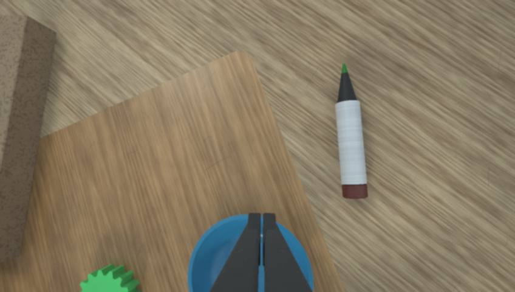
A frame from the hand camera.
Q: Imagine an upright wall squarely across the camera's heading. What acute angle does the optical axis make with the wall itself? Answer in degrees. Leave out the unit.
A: 10
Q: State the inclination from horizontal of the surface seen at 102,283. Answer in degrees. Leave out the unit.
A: 0
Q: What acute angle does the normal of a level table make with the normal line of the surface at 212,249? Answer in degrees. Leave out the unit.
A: 53
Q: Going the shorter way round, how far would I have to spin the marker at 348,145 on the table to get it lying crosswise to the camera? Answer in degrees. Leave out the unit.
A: 87
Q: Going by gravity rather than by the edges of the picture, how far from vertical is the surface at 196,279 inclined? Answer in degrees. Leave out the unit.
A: 22
